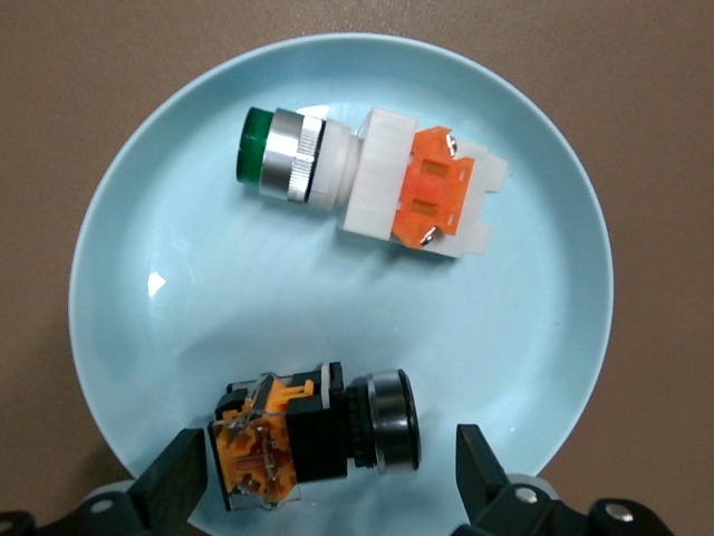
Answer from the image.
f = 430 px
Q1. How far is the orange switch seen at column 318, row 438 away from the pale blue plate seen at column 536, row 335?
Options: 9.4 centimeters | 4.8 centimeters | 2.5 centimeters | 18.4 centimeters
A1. 9.4 centimeters

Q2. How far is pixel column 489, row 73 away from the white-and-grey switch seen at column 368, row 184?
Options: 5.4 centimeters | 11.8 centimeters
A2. 5.4 centimeters

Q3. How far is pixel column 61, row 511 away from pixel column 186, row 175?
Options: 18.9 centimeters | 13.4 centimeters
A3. 13.4 centimeters

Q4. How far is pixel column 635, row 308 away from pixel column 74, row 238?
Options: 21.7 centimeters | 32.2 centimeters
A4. 21.7 centimeters

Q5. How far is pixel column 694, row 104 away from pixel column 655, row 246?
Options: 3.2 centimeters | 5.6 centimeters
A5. 5.6 centimeters

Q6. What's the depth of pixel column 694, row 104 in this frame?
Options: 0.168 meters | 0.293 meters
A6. 0.168 meters

